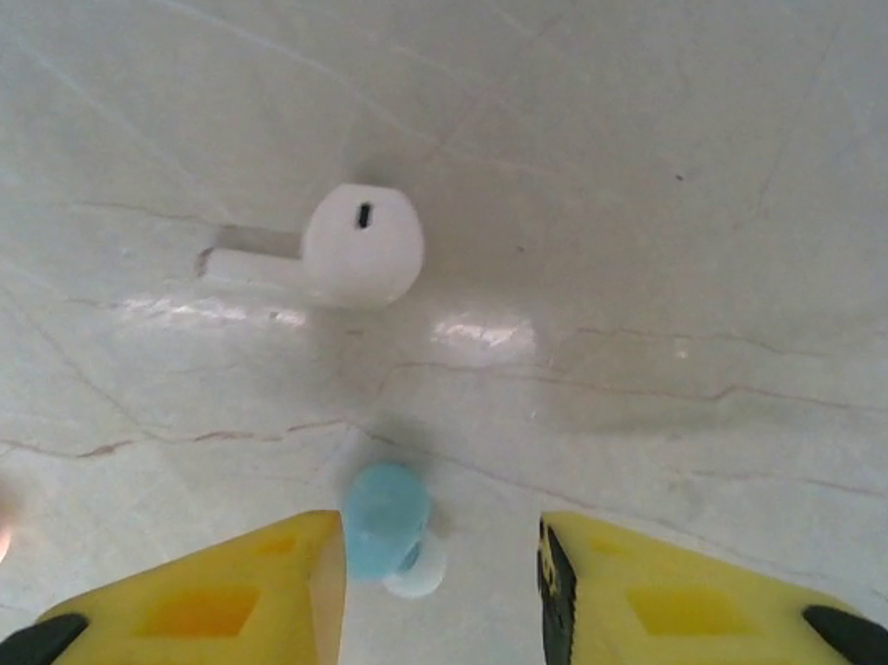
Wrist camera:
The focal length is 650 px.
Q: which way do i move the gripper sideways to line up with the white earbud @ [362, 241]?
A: left
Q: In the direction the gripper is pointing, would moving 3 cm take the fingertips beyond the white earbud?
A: Yes
